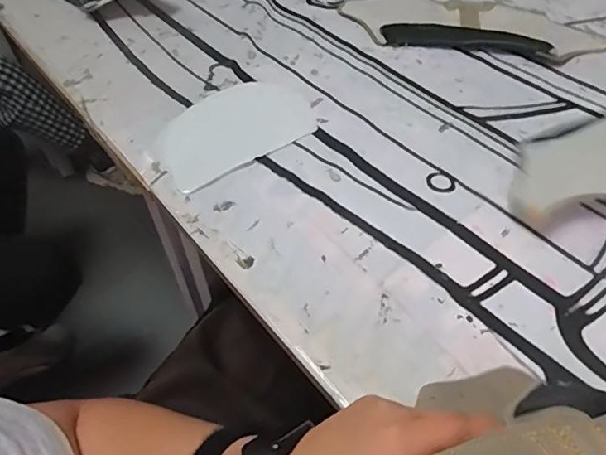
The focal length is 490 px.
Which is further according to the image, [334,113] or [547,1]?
[547,1]

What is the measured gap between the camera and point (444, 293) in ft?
1.40

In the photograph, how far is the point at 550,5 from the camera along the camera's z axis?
720 millimetres

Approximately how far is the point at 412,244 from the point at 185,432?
24.7cm

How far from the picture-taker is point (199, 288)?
2.046 feet

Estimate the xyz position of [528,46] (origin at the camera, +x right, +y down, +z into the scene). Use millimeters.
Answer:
(302, -241, 640)

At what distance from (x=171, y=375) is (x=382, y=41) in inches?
19.89

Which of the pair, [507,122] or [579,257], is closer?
[579,257]

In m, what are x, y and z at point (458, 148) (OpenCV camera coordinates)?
(0.172, -0.087, 0.538)

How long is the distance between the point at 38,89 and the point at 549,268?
119.2 centimetres

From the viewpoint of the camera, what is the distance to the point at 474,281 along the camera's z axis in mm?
432

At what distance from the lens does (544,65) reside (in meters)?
0.63

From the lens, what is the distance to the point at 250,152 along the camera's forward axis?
21.05 inches

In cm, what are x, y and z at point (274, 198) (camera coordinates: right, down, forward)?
(-2.9, -3.0, 50.1)

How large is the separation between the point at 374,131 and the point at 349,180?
3.30 inches

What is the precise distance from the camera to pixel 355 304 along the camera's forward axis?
42.3 cm

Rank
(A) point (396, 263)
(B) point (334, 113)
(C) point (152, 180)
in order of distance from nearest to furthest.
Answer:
(A) point (396, 263), (C) point (152, 180), (B) point (334, 113)

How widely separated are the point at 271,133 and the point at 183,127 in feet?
0.33

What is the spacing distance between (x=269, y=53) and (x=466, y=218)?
0.36 metres

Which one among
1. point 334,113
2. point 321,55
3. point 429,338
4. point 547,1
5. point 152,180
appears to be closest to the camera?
point 429,338

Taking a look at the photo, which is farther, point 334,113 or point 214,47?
point 214,47

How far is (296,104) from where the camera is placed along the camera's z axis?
0.58m

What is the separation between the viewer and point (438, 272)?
438 mm
